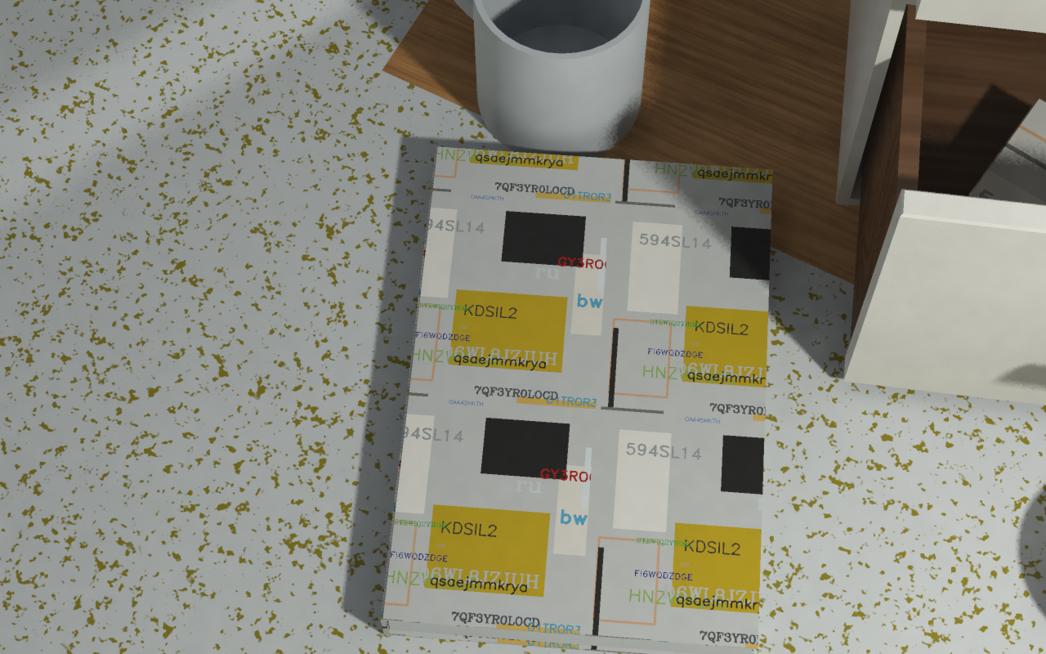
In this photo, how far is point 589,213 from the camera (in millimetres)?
895

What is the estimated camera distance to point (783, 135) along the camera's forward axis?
93.8cm

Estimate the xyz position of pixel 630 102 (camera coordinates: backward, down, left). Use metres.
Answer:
(-0.915, -0.103, -0.049)

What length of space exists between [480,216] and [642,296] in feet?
0.271

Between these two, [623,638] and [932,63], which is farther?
[932,63]

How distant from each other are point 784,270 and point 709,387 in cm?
8.1

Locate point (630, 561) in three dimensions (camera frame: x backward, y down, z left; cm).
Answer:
(-82.4, 9.7, -4.4)

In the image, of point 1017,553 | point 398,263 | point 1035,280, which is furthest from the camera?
point 398,263

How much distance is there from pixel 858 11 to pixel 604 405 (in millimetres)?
226

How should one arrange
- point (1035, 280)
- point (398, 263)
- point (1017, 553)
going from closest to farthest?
1. point (1035, 280)
2. point (1017, 553)
3. point (398, 263)

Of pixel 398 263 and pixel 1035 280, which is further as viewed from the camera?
pixel 398 263

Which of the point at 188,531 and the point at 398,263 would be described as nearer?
the point at 188,531

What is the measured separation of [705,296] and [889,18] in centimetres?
15.5

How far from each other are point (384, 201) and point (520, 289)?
0.088 metres

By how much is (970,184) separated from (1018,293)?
0.145 metres

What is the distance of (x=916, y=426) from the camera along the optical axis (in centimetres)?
87.3

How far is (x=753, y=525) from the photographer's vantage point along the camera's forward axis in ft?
2.724

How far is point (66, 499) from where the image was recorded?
0.859 metres

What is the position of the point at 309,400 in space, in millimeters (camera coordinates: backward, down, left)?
(-879, 33, 94)

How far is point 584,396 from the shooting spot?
2.809 feet

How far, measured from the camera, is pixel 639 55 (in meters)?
0.889

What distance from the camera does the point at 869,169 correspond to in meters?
0.888

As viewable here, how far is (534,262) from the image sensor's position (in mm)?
885
